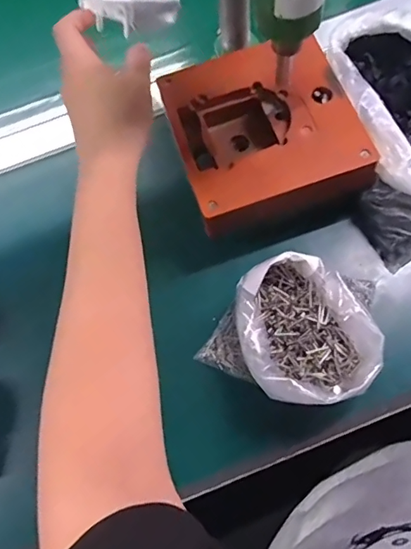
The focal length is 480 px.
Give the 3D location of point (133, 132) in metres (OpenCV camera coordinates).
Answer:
(-0.049, -0.098, 0.323)

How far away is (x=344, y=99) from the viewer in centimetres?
39.8

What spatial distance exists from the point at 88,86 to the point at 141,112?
4.0 cm

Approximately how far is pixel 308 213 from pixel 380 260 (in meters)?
0.075

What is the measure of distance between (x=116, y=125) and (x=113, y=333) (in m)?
0.138

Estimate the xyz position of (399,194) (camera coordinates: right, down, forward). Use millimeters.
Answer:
(162, -67, 397)

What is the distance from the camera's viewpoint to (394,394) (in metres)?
0.394

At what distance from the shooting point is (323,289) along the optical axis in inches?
14.77

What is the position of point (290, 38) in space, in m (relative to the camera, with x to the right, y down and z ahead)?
(0.057, -0.159, 0.313)

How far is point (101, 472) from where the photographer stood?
0.268m

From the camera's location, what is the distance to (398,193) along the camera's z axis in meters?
0.397

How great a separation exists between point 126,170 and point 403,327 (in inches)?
10.36

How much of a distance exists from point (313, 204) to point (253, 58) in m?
0.141

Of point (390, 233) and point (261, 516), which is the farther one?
point (261, 516)

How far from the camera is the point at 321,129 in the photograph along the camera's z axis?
39.5 cm

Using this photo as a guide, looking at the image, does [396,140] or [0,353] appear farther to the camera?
[0,353]

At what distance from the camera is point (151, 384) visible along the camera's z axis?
1.030 feet

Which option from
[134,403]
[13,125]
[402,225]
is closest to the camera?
[134,403]

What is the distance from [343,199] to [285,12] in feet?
0.594

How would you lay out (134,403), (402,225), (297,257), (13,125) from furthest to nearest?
(13,125), (402,225), (297,257), (134,403)

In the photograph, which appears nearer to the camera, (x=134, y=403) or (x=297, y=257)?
(x=134, y=403)

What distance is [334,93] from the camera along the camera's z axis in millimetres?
403

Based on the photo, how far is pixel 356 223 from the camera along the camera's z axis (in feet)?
1.408
